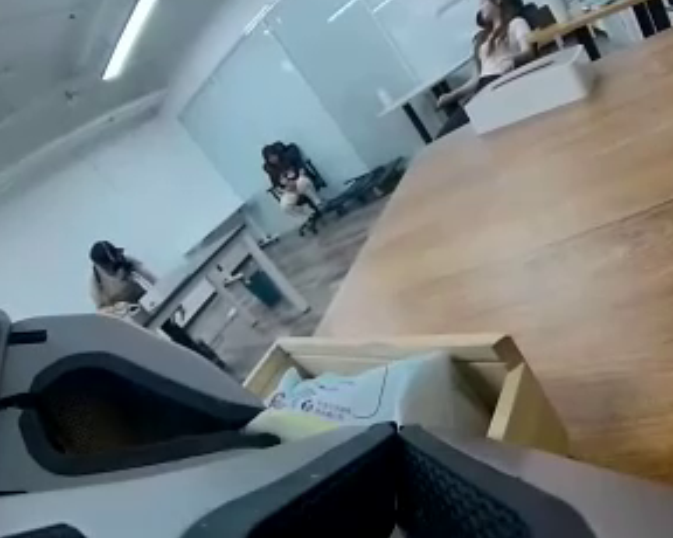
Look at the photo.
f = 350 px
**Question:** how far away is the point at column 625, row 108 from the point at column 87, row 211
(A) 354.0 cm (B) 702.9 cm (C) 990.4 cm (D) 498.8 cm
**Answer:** (D) 498.8 cm

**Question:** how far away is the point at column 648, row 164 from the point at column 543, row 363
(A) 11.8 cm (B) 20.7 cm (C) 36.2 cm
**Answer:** (B) 20.7 cm

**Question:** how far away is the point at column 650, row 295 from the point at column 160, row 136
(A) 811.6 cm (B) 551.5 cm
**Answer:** (B) 551.5 cm

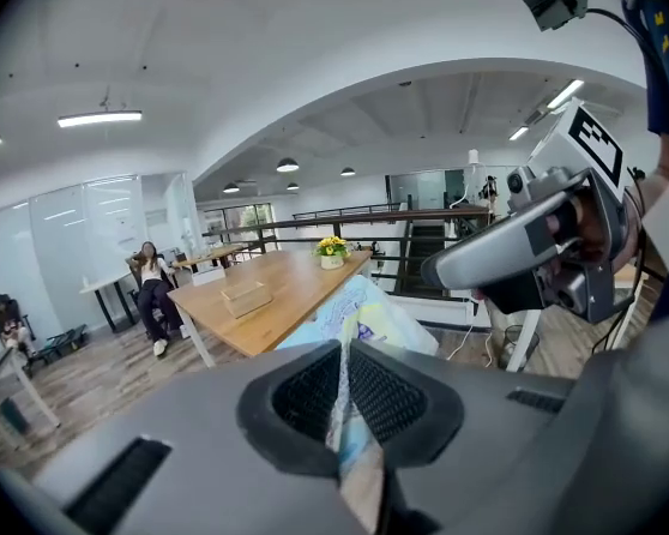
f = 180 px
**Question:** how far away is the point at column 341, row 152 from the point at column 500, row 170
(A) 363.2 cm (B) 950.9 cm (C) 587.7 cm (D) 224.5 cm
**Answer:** (C) 587.7 cm

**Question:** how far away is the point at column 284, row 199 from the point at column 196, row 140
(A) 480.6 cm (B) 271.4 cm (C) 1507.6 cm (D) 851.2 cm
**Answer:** (A) 480.6 cm

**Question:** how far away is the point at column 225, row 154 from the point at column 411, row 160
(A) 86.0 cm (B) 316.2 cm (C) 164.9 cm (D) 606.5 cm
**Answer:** (D) 606.5 cm

